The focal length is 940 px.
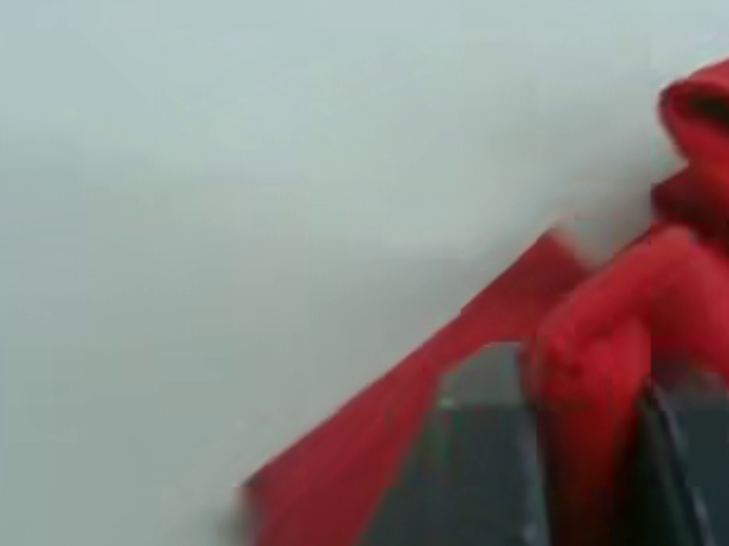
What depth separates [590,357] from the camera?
7.6cm

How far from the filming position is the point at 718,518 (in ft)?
0.200

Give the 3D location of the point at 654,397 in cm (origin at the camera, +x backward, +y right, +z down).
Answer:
(-7.2, 2.3, 1.0)

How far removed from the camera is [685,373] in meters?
0.076

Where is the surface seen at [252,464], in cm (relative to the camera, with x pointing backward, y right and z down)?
(-13.3, -1.5, 2.7)

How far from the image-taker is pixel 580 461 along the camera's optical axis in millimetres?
71

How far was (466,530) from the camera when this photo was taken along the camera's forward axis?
6.1 centimetres

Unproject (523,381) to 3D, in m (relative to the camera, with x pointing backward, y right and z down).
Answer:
(-0.074, 0.013, 0.009)

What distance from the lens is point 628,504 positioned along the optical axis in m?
0.071

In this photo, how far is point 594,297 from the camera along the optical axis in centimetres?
8.4

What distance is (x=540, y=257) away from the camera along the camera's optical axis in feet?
0.518

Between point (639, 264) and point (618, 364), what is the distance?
1.7 centimetres

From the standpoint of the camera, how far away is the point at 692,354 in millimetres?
85

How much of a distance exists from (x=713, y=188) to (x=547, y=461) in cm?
7.5
